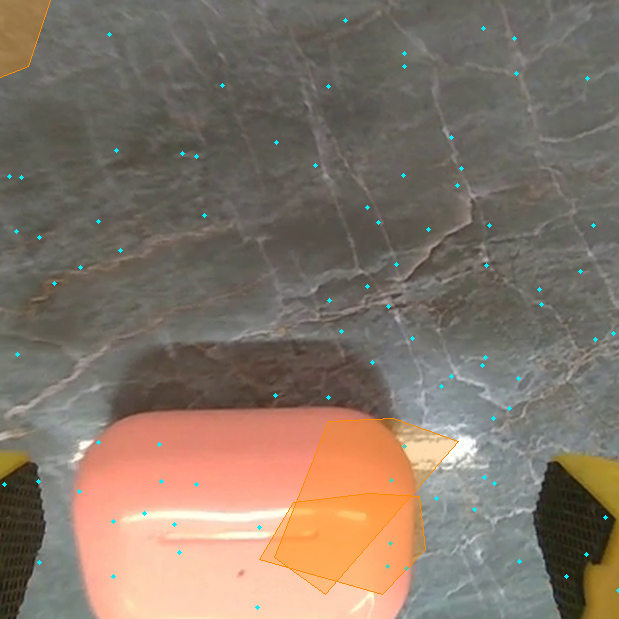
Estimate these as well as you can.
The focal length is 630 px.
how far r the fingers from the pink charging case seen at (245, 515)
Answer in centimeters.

approximately 1.5 centimeters

